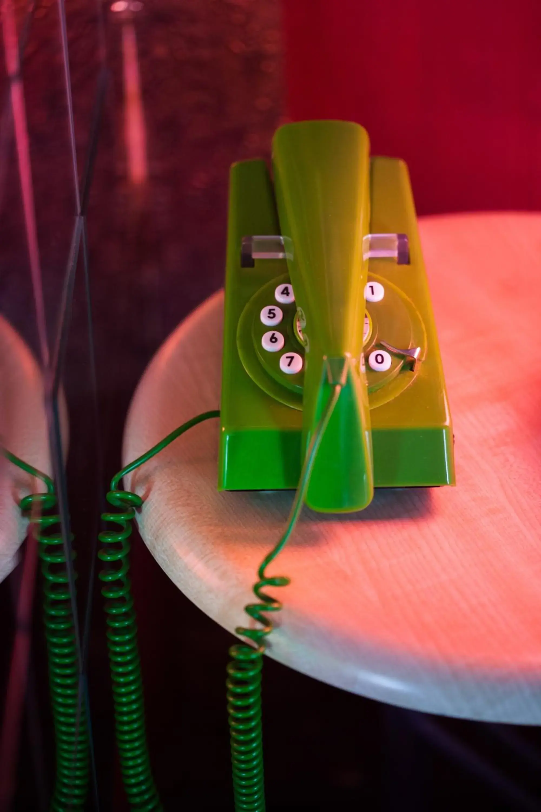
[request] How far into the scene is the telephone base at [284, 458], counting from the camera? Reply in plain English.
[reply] The camera is separated from the telephone base at [284, 458] by 0.577 m.
